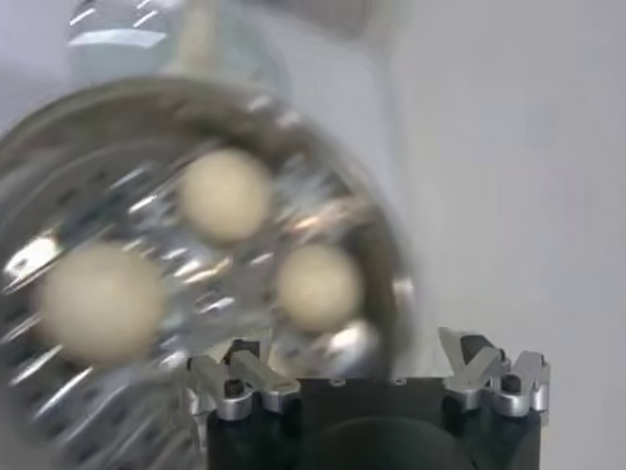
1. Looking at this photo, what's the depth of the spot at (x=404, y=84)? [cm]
roughly 76.6 centimeters
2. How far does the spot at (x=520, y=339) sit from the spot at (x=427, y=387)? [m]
roughly 0.415 meters
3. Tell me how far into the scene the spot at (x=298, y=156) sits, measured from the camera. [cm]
roughly 36.8 centimeters
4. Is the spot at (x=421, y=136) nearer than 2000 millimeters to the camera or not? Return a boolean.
true
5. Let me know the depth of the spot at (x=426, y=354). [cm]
roughly 58.2 centimeters
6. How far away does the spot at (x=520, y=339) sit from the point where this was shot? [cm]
roughly 50.5 centimeters
